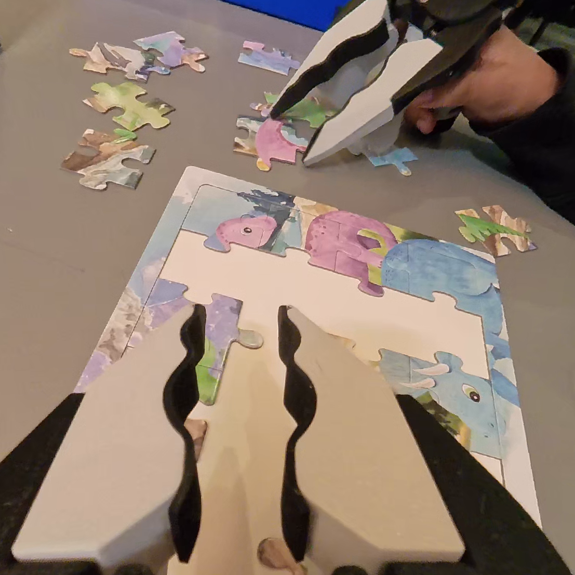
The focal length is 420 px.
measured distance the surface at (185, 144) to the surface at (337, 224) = 120 millimeters
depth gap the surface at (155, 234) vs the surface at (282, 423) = 57 millimeters
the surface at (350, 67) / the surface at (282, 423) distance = 280 millimeters
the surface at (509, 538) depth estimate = 64 millimeters
